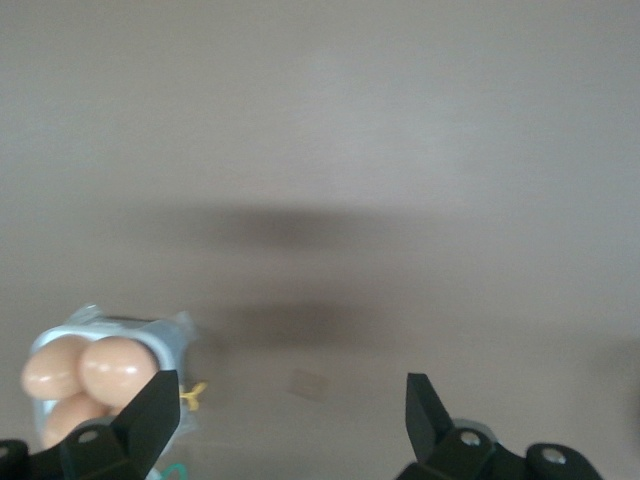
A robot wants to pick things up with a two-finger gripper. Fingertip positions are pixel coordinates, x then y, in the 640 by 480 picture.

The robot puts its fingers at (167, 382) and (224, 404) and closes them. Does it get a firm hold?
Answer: No

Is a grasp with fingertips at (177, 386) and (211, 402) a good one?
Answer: Yes

